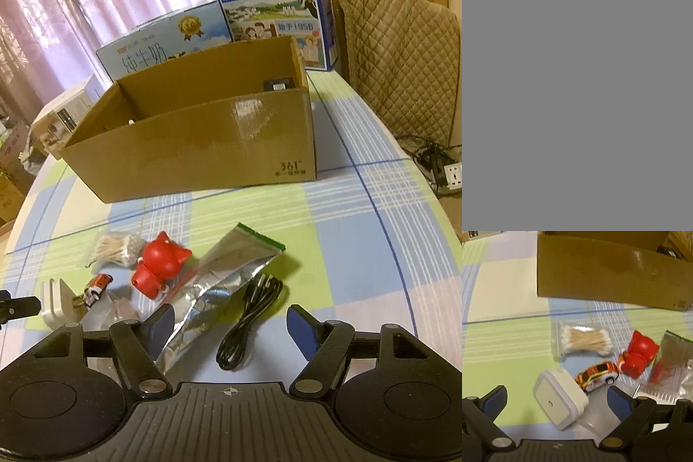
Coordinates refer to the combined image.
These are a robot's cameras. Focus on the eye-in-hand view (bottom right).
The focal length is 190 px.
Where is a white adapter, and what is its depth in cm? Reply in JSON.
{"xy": [560, 403], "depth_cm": 18.9}
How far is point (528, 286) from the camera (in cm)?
34.6
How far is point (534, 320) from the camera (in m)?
0.308
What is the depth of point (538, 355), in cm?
27.6
